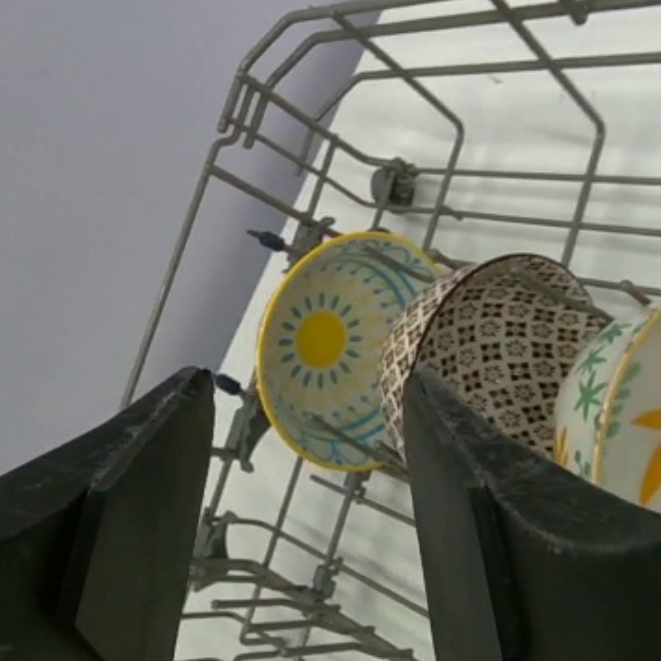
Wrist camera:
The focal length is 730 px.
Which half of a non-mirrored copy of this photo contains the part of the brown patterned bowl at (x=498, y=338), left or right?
right

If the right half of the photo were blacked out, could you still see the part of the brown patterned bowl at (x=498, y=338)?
no

